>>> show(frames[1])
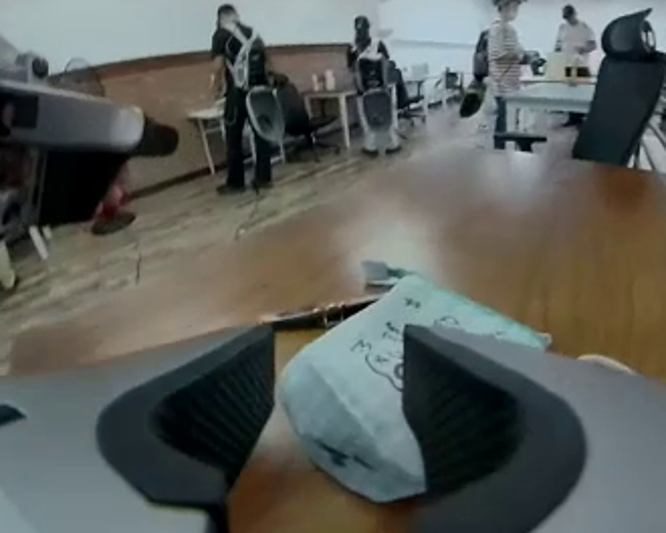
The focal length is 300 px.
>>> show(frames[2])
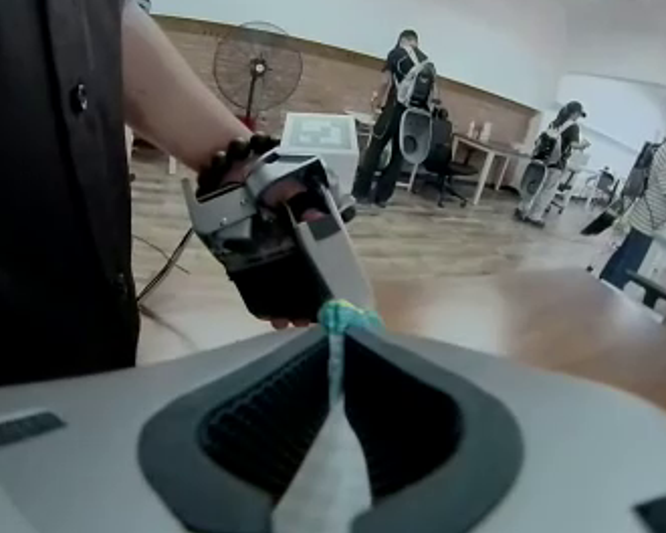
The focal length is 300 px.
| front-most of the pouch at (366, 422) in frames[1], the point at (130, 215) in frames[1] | The pouch at (366, 422) in frames[1] |
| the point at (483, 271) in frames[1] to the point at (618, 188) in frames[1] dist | 38 cm |
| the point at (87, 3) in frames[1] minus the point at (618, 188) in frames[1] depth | 117 cm |
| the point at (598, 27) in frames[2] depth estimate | 243 cm |
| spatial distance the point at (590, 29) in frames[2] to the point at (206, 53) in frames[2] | 505 cm |
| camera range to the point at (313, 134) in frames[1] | 347 cm |
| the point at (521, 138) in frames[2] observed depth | 384 cm |
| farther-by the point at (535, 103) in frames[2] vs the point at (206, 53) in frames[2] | 113 cm |
